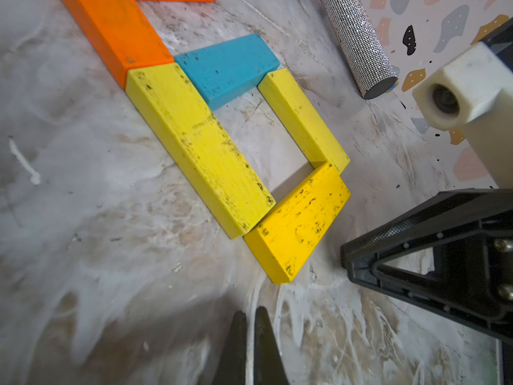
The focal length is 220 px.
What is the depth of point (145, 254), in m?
0.090
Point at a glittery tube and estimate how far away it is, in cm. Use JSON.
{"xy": [361, 46], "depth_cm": 27.3}
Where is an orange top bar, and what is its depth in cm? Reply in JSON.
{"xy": [114, 24], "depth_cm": 10.3}
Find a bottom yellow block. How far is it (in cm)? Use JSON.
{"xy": [283, 238], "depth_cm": 11.2}
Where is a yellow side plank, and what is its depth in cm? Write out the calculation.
Position in the image: (161, 91)
Endpoints: (144, 67), (256, 223)
Apparent span = √((256 - 144)² + (223 - 67)²) = 192 px
Physical span ≈ 8.8 cm
Depth = focal length · physical span / apparent span = 220 · 8.8 / 192 = 10.1 cm
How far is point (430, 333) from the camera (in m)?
0.181
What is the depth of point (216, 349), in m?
0.091
